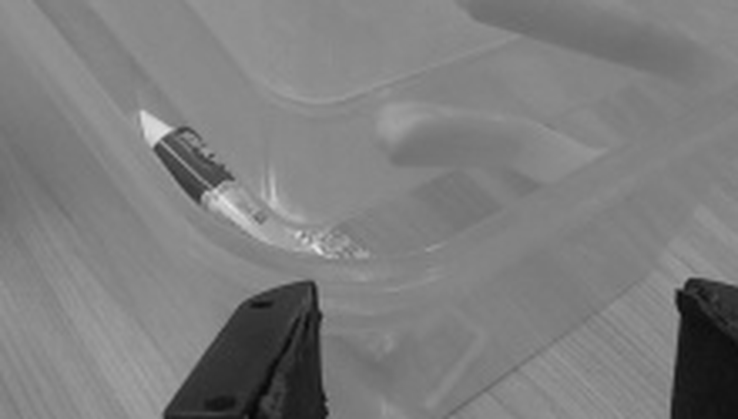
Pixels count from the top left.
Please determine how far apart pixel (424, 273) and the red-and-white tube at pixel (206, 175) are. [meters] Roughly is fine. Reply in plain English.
Approximately 0.13 meters.
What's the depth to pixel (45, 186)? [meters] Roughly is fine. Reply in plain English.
0.25 meters from the camera.
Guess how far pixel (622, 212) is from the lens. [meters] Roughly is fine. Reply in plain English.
0.19 meters.
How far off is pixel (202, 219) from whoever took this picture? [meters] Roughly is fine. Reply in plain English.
Maybe 0.12 meters.
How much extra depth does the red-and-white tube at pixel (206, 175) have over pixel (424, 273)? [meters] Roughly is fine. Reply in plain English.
Estimated 0.11 meters.
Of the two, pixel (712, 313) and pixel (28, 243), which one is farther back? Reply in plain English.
Pixel (28, 243) is the more distant one.
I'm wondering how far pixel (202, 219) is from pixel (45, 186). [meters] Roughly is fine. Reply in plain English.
Just about 0.15 meters.
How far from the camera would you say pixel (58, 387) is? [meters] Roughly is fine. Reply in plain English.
Its depth is about 0.20 meters.
